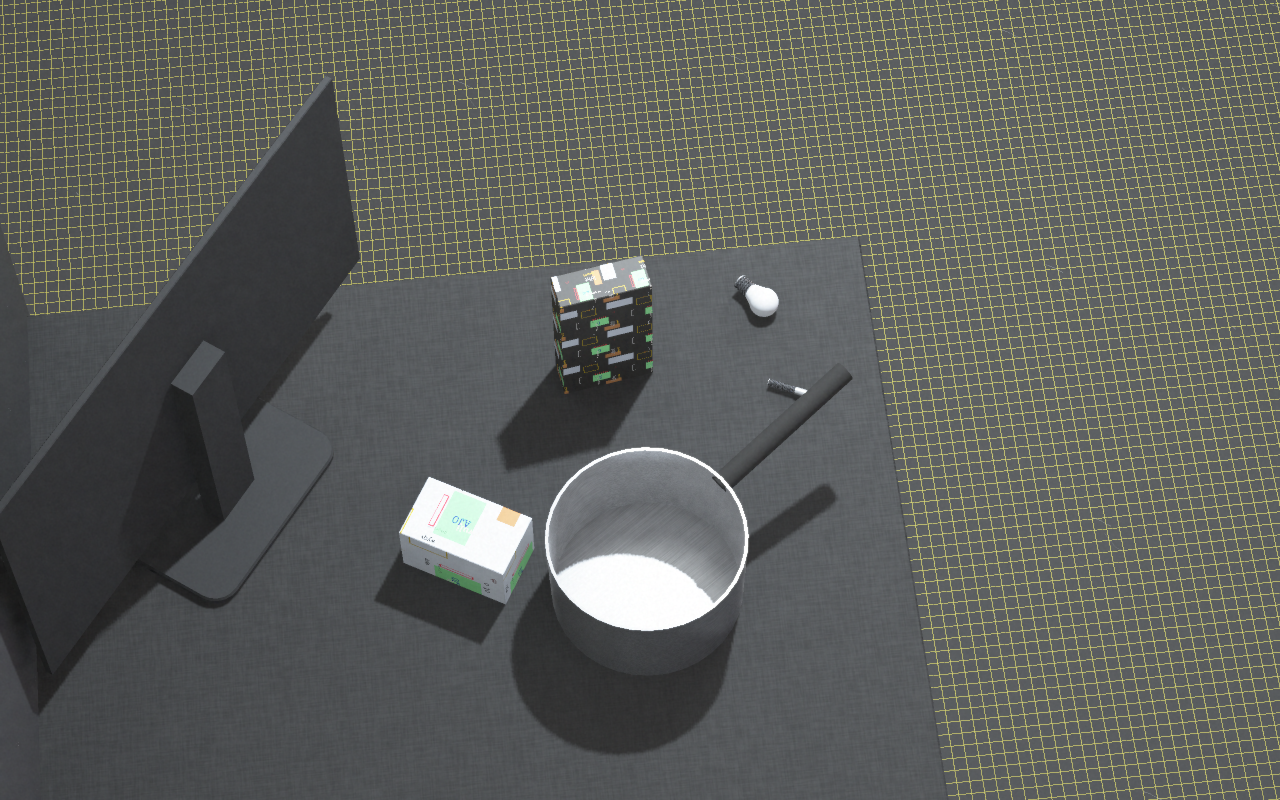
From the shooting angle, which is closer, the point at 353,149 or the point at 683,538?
the point at 683,538

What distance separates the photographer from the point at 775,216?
15.401 ft

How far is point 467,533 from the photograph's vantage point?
3.503m

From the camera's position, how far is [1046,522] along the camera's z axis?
447.6 cm

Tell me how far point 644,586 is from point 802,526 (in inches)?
6.90

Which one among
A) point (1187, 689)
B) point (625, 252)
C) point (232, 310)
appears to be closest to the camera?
point (232, 310)

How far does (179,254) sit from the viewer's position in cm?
467.4

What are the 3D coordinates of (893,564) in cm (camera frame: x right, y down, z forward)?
(25.7, 16.7, 356.2)

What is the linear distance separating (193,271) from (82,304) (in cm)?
140.3

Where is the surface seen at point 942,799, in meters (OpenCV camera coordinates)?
(0.296, 0.391, 3.441)

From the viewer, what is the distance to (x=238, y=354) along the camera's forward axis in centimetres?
347.3

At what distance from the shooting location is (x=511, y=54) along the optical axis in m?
4.820

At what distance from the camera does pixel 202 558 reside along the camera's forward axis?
356.0cm

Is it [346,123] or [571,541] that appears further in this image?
[346,123]

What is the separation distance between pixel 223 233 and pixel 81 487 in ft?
0.892

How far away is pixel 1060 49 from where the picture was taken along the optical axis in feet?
15.803

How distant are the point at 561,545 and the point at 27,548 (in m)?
0.580

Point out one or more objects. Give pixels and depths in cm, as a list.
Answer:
- bulb [758,297]: 367.7 cm
- monitor [192,407]: 336.8 cm
